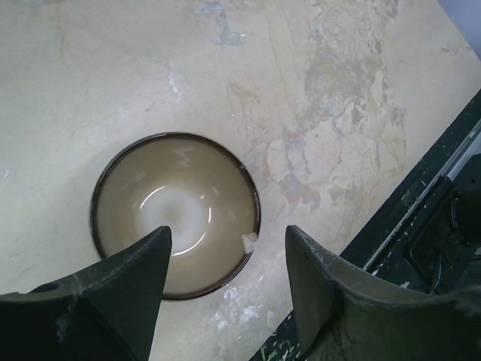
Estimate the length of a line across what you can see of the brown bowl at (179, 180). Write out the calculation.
Physical size ≈ 11.2 cm
Opposite edges: (107, 166), (248, 258)
Apparent size = √((248 − 107)² + (258 − 166)²) = 168 px
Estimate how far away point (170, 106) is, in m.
0.268
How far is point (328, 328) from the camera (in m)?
0.079
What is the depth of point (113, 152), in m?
0.244
